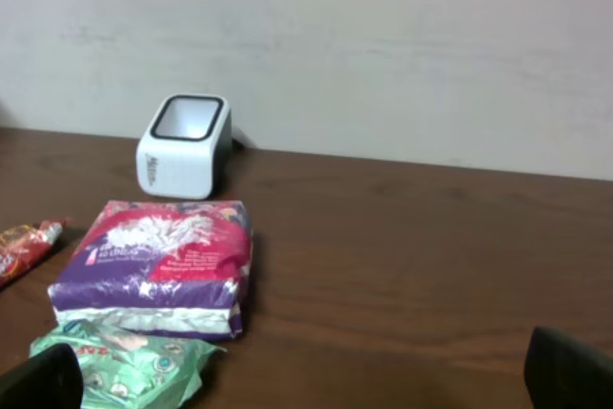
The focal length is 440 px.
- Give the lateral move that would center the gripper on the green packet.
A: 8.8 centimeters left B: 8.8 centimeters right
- A
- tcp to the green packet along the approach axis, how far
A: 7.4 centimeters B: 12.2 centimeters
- B
